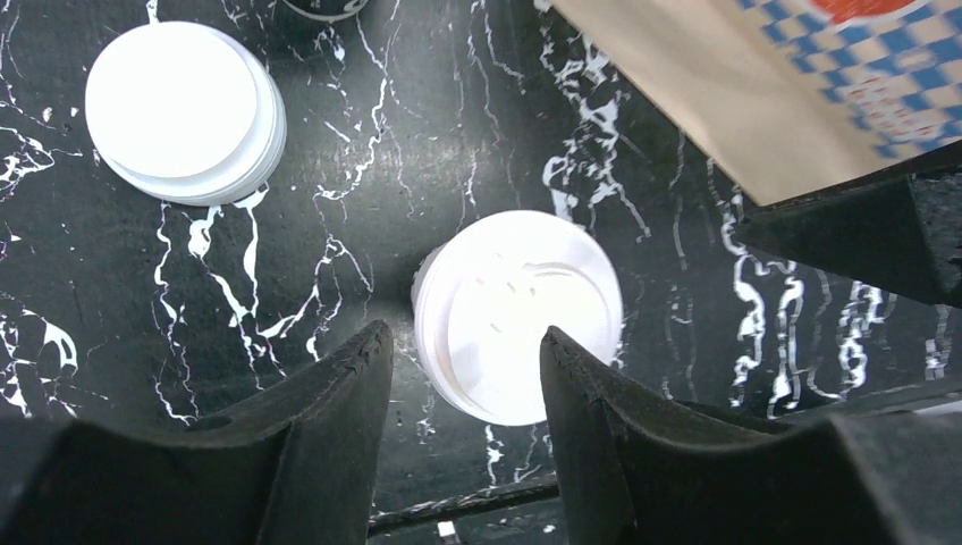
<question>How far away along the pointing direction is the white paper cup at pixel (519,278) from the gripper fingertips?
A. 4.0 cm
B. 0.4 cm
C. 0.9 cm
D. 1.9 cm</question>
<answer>A</answer>
